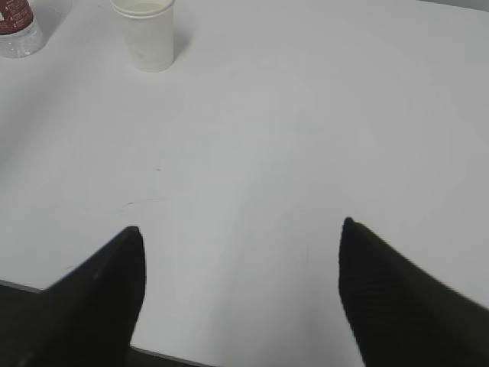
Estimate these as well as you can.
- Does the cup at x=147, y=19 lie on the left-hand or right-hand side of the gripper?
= left
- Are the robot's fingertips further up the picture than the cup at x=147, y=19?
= no
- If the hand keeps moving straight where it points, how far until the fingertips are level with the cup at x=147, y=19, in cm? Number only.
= 35.4
